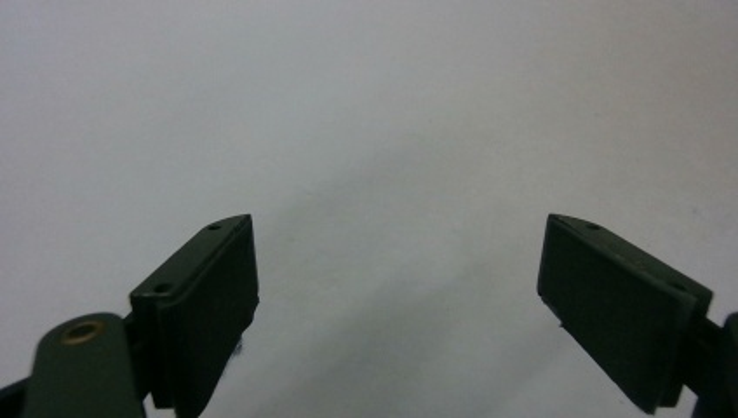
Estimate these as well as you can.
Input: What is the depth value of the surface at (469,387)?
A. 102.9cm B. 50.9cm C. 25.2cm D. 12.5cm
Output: D
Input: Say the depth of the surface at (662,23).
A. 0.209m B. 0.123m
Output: A
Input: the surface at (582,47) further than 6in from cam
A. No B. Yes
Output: B
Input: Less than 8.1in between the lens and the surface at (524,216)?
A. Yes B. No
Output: A
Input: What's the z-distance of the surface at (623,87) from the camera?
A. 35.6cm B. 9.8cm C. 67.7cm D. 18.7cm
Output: D
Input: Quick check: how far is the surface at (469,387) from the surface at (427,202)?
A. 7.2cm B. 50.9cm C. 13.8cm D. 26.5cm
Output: A
